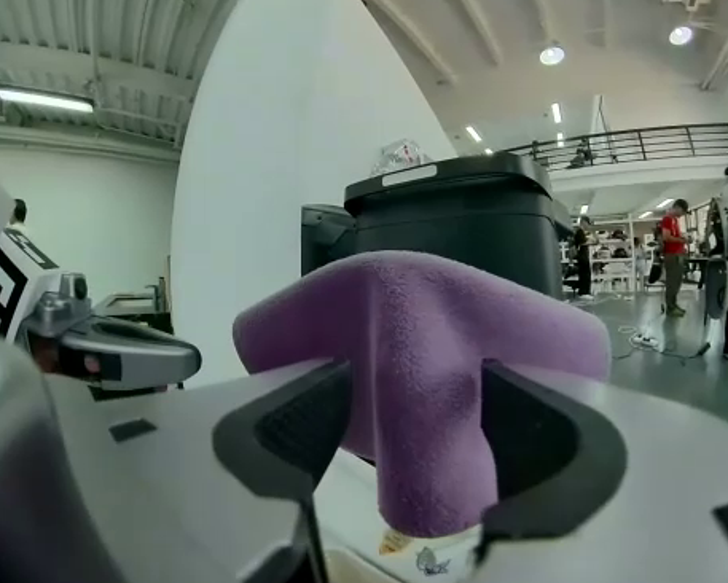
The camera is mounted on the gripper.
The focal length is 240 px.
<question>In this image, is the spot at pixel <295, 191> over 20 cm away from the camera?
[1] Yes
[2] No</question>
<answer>1</answer>
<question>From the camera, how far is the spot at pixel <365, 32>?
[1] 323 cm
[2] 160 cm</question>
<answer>2</answer>
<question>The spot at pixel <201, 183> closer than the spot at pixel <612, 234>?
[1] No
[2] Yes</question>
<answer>2</answer>
